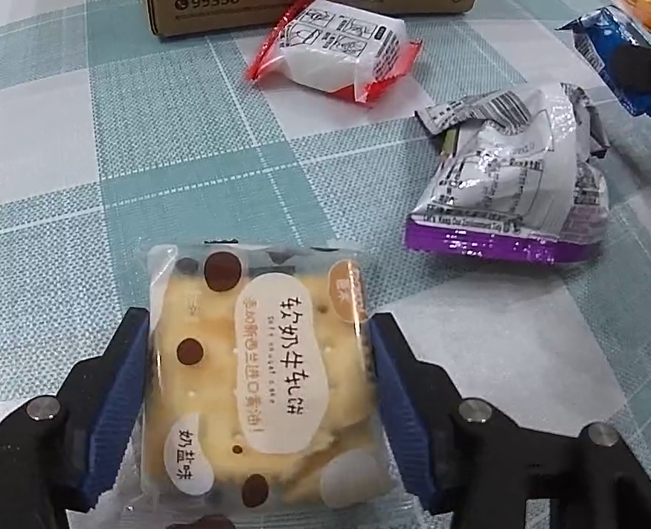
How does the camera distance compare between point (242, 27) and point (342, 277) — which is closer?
point (342, 277)

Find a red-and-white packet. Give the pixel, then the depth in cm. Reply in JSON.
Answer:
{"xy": [332, 52], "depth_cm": 21.5}

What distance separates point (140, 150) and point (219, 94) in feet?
0.19

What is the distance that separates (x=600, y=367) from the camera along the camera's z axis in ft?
0.59

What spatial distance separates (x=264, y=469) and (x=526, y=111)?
16.0 cm

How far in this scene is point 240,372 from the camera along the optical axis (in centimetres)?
11.1

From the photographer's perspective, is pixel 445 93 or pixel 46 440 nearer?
pixel 46 440

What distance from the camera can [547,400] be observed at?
0.17 metres

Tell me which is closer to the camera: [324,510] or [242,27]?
[324,510]

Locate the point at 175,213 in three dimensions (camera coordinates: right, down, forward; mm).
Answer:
(-64, -21, 188)

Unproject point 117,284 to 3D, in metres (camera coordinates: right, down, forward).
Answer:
(-0.081, 0.009, 0.167)

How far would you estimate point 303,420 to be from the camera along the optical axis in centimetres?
10.9

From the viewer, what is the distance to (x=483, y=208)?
0.541ft

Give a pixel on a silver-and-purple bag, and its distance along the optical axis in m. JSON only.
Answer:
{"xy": [518, 181], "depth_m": 0.160}

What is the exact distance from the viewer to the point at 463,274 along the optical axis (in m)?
0.19

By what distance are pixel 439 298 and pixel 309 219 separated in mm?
65

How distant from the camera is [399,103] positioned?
0.25 m

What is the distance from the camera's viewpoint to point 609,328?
0.19 meters

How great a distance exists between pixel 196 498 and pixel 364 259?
120 millimetres
